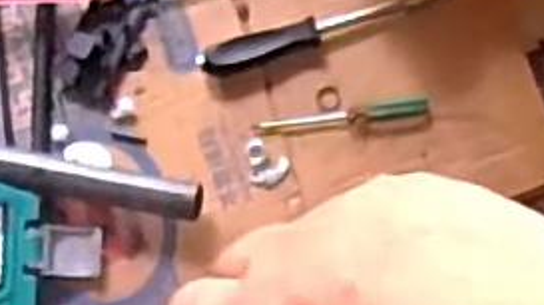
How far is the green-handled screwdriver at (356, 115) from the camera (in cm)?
75.7
